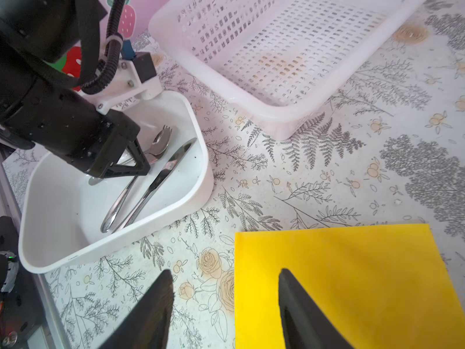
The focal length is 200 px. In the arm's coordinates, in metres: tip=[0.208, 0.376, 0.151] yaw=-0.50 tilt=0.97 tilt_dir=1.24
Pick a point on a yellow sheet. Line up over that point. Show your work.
Yellow sheet: pixel (372, 275)
Where the gripper would land: (252, 280)
Offset right in the image ≈ 0.116 m
Offset up in the image ≈ 0.004 m
Image right, in the arm's axes = (cos(yaw), sin(yaw)) = (cos(-0.50), sin(-0.50)) = (0.878, -0.479)
Image up, in the arm's axes = (-sin(yaw), cos(yaw)) = (0.479, 0.878)
Move = offset right × image right + offset up × image up = 0.116 × (0.878, -0.479) + 0.004 × (0.479, 0.878) = (0.104, -0.052) m
Target = tip + move = (0.208, 0.376) + (0.104, -0.052) = (0.312, 0.324) m
Length of the move = √(0.104² + (-0.052)²) = 0.116 m
Lined up already (within 0.02 m)? 0.116 ≥ 0.02, so no
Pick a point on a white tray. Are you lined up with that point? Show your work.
White tray: pixel (62, 238)
Where the gripper would land: (252, 280)
Offset right in the image ≈ -0.257 m
Offset up in the image ≈ 0.051 m
Image right, in the arm's axes = (cos(yaw), sin(yaw)) = (cos(-0.50), sin(-0.50)) = (0.878, -0.479)
Image up, in the arm's axes = (-sin(yaw), cos(yaw)) = (0.479, 0.878)
Move = offset right × image right + offset up × image up = -0.257 × (0.878, -0.479) + 0.051 × (0.479, 0.878) = (-0.201, 0.168) m
Target = tip + move = (0.208, 0.376) + (-0.201, 0.168) = (0.007, 0.544) m
Length of the move = √((-0.201)² + 0.168²) = 0.262 m
Lined up (within 0.02 m)? 0.262 ≥ 0.02, so no
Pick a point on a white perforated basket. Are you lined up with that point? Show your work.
White perforated basket: pixel (273, 53)
Where the gripper would land: (252, 280)
Offset right in the image ≈ 0.060 m
Offset up in the image ≈ 0.318 m
Image right, in the arm's axes = (cos(yaw), sin(yaw)) = (cos(-0.50), sin(-0.50)) = (0.878, -0.479)
Image up, in the arm's axes = (-sin(yaw), cos(yaw)) = (0.479, 0.878)
Move = offset right × image right + offset up × image up = 0.060 × (0.878, -0.479) + 0.318 × (0.479, 0.878) = (0.205, 0.250) m
Target = tip + move = (0.208, 0.376) + (0.205, 0.250) = (0.413, 0.626) m
Length of the move = √(0.205² + 0.250²) = 0.323 m
Lined up (within 0.02 m)? 0.323 ≥ 0.02, so no
